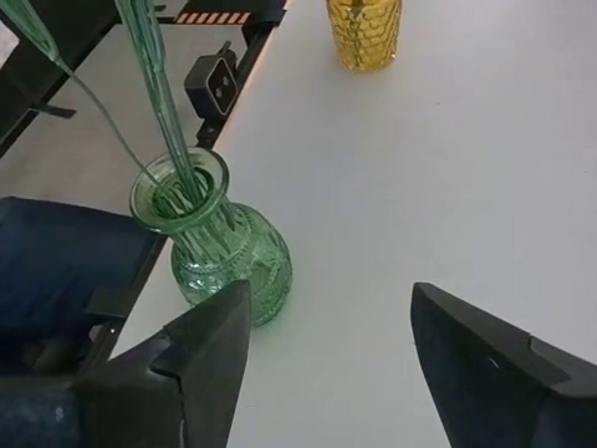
[request] With y growing downward, would a filter keeping objects whose y is smaller than the y of the green vase at pixel (229, 247) keep the yellow vase at pixel (365, 19)?
[reply] yes
[request] Does moving the green vase at pixel (229, 247) leftward, as the camera sees it, eat into the gap between it and the yellow vase at pixel (365, 19)?
[reply] no
[request] Poking the green vase at pixel (229, 247) so it drifts toward the yellow vase at pixel (365, 19): right or left side, as the camera sees it?
[reply] left
[request] Which of the yellow vase at pixel (365, 19) or the green vase at pixel (229, 247) could a straight wire from the camera reach only using the longer length?
[reply] the yellow vase
